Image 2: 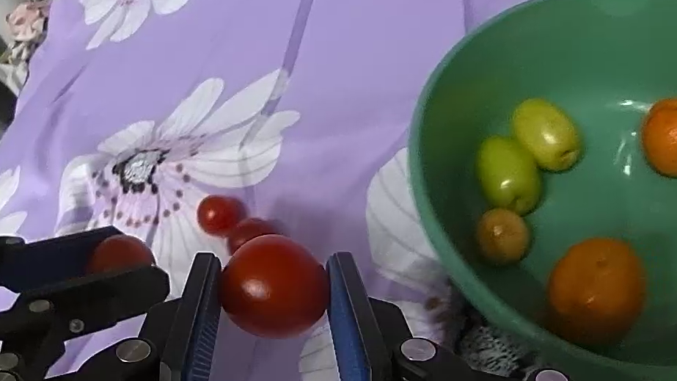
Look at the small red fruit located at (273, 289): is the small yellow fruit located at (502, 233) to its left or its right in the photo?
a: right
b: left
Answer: a: right
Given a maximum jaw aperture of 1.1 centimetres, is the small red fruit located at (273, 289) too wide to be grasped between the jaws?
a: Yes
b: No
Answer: a: Yes
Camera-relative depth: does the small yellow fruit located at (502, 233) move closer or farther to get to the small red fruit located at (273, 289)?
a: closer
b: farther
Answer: a: closer
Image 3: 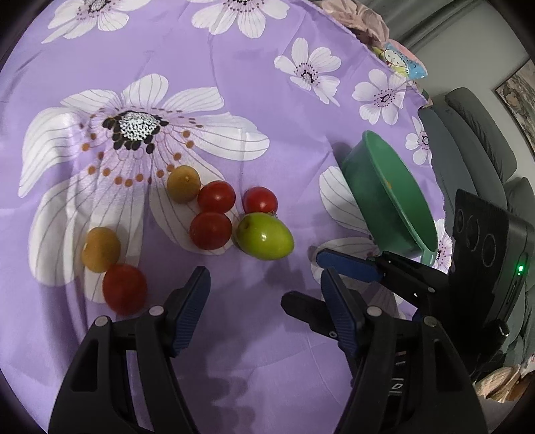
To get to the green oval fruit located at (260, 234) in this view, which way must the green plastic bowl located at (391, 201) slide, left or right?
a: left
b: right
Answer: a: left
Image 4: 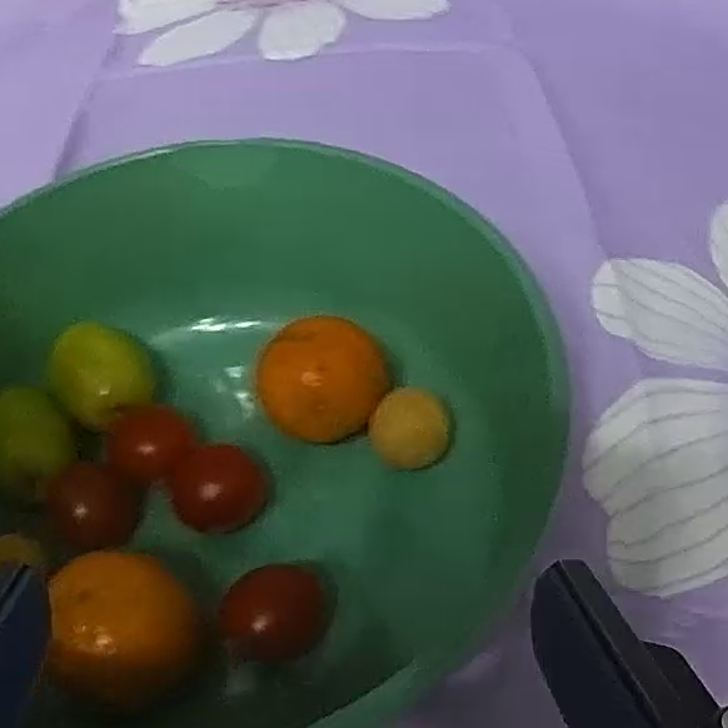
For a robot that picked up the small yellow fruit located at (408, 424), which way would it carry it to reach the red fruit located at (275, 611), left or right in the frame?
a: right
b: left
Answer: b: left
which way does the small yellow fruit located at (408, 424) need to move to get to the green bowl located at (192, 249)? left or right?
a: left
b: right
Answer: a: left
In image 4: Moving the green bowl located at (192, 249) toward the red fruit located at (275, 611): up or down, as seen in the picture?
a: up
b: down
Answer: b: down
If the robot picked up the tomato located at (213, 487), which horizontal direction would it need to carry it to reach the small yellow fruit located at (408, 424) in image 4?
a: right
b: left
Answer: a: right
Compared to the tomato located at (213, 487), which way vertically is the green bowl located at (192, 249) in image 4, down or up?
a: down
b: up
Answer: b: up
